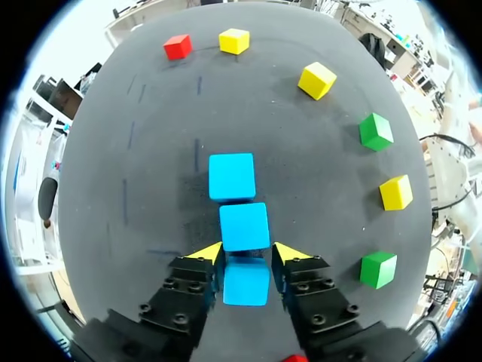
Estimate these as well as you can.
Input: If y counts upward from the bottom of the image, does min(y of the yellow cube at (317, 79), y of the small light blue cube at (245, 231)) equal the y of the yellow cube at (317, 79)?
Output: No.
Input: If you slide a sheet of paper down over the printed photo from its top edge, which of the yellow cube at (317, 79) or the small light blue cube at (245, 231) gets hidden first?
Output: The yellow cube.
